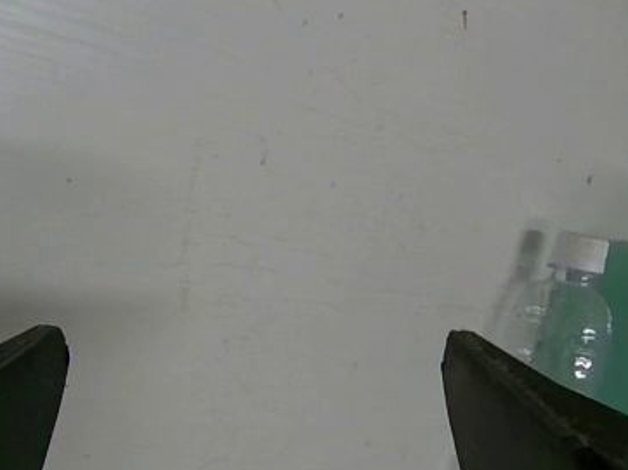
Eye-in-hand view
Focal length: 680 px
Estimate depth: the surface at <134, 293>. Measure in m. 0.233 meters
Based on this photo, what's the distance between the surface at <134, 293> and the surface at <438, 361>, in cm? 21.6 centimeters
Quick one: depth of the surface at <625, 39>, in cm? 47.7 centimeters
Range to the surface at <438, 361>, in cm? 39.4 centimeters
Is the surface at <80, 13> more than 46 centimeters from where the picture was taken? No
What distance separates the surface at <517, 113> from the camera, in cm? 39.4 centimeters
